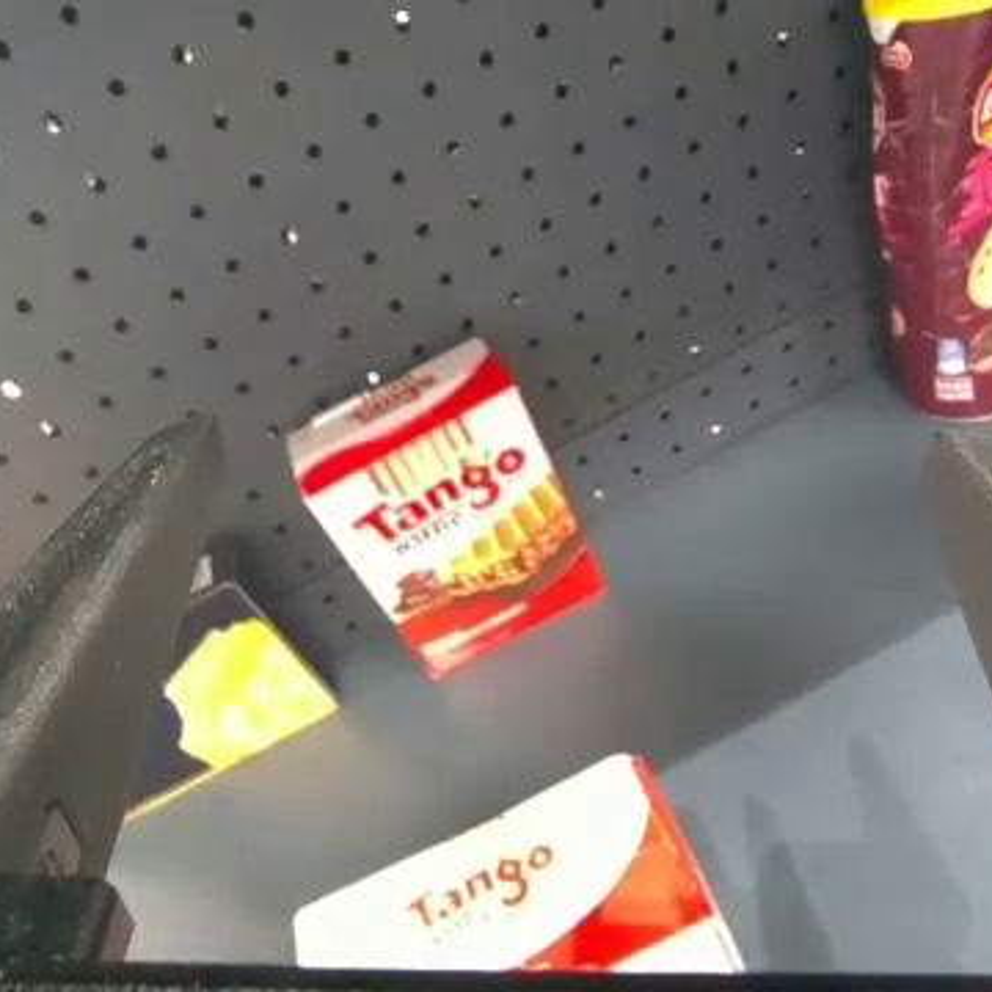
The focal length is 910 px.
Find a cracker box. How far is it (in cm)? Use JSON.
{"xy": [434, 494], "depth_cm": 37.5}
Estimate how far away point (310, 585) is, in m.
0.447
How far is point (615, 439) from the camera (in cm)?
46.0
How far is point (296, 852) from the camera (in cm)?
40.3
